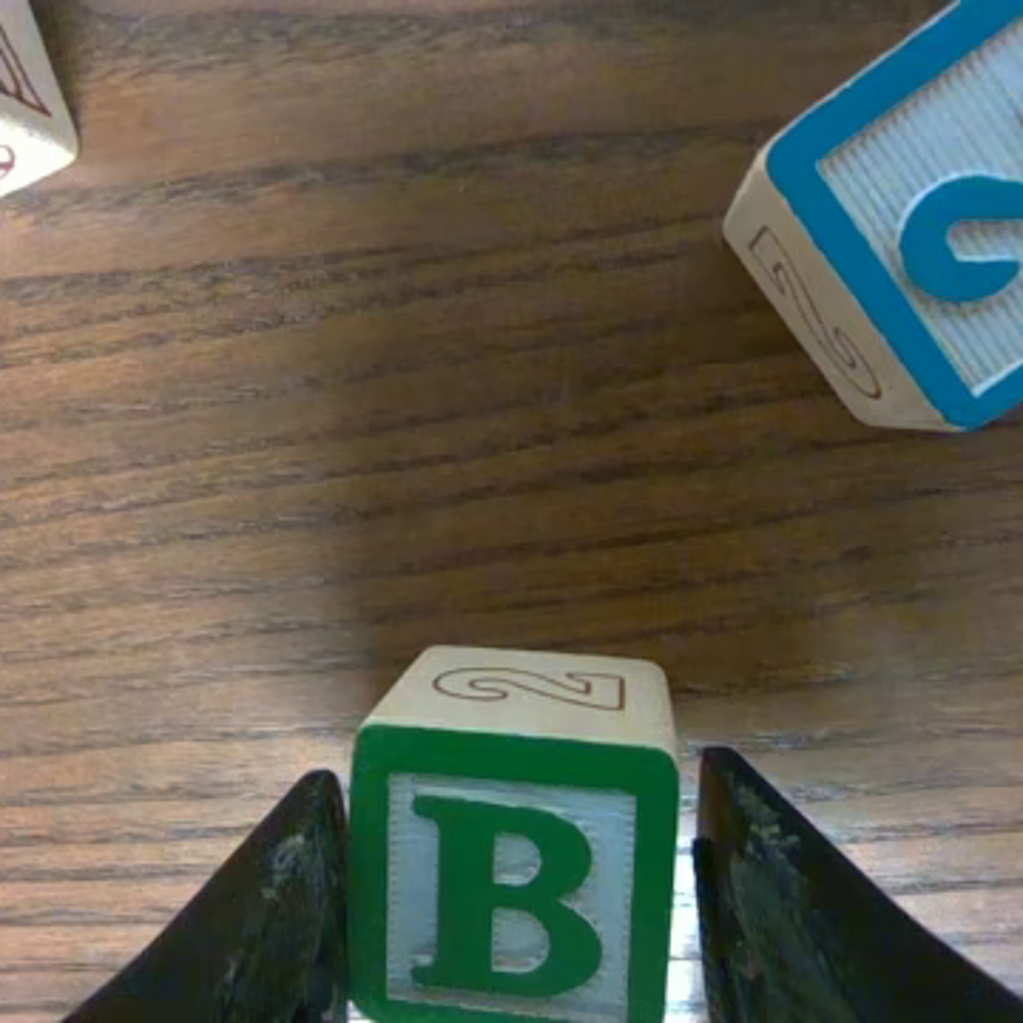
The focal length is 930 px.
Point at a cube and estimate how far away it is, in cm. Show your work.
Position in the image: (515, 748)
Opposite edges: (353, 832), (674, 837)
Size in the image = √((674 − 353)² + (837 − 832)²) = 321 px
Real size ≈ 2.9 cm
Distance from the camera = focal length × real size ÷ size in the image = 930 × 2.9 ÷ 321 = 8.4 cm
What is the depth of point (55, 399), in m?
0.118
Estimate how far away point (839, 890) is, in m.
0.065
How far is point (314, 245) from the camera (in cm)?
11.2
